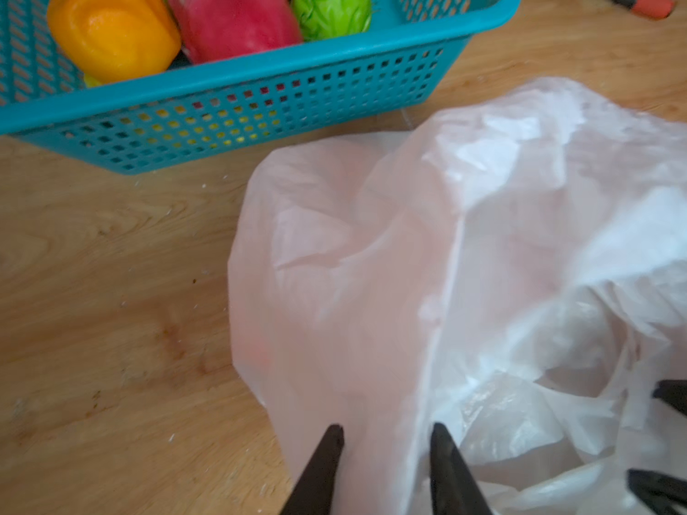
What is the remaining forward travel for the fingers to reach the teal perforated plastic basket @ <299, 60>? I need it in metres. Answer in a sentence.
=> The axial distance from the jaws to the teal perforated plastic basket @ <299, 60> is 0.146 m.
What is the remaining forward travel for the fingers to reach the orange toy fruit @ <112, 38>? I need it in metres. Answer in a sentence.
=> The axial distance from the jaws to the orange toy fruit @ <112, 38> is 0.183 m.
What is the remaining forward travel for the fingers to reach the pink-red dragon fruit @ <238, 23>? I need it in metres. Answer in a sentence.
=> The axial distance from the jaws to the pink-red dragon fruit @ <238, 23> is 0.189 m.
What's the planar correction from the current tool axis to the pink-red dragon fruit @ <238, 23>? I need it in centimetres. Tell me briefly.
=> The gripper should go 9.4 cm left and 12.9 cm up.
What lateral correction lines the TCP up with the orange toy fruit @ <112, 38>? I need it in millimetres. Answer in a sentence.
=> Seen from the wrist camera, the orange toy fruit @ <112, 38> is offset from the fingertips by 175 mm left.
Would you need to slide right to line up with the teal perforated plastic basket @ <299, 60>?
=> no
